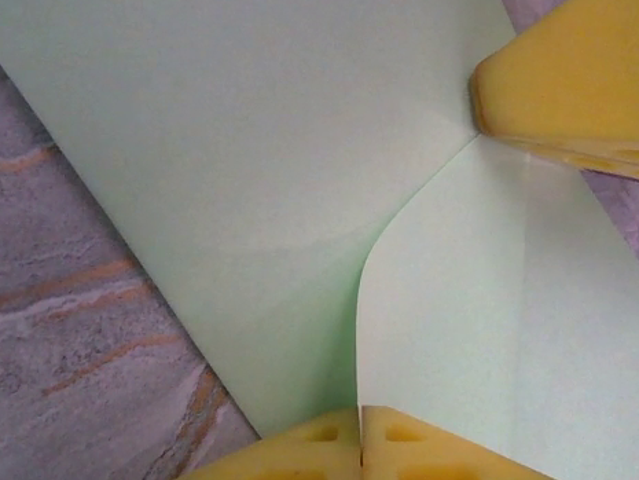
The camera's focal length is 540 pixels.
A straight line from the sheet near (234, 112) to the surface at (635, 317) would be 0.123 m long.
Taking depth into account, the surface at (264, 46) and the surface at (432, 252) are 0.049 m apart.
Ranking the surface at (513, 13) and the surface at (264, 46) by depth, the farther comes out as the surface at (513, 13).
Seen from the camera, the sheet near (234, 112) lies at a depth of 0.086 m.
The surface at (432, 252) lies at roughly 0.105 m from the camera.
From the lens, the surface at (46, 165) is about 0.073 m away.
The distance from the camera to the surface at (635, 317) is 0.143 m.
